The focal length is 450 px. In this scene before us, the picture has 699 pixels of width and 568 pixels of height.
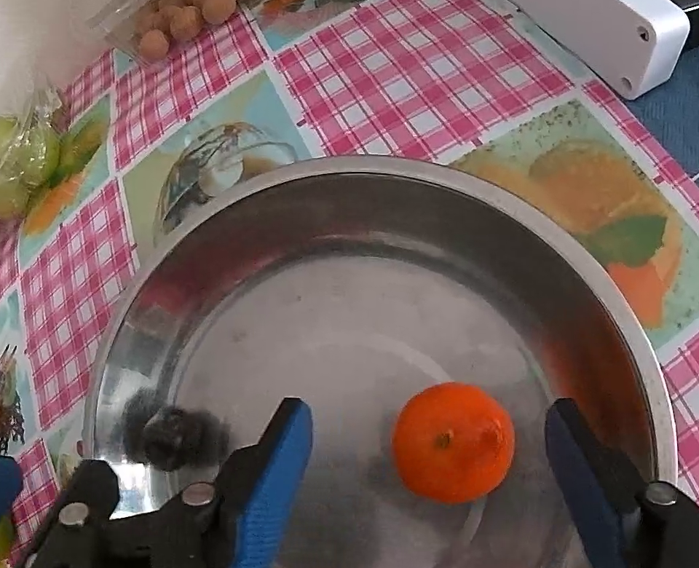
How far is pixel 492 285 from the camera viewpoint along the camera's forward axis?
0.520 feet

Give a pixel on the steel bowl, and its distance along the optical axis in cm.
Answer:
(617, 300), 11.9 cm

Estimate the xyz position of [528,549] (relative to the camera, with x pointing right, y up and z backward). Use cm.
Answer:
(6.1, -9.7, -13.1)

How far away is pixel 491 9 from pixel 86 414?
294 millimetres

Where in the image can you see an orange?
(453, 442)

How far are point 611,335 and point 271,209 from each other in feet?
0.45

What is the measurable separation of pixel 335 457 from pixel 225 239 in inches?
3.96

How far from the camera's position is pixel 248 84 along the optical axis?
0.24m

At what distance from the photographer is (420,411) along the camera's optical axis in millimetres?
133

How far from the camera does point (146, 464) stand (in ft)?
0.61

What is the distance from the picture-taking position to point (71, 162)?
296mm

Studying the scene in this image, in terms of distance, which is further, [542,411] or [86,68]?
[86,68]

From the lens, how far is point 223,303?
19.9 centimetres

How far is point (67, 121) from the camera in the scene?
12.82 inches

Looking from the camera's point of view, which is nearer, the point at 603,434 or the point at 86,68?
the point at 603,434

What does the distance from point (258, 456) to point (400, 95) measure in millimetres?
181

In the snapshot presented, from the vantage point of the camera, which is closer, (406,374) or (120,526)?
(120,526)

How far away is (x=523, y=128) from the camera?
18.2 cm

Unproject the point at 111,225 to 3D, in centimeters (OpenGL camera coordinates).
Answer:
(-15.2, 3.6, -25.1)
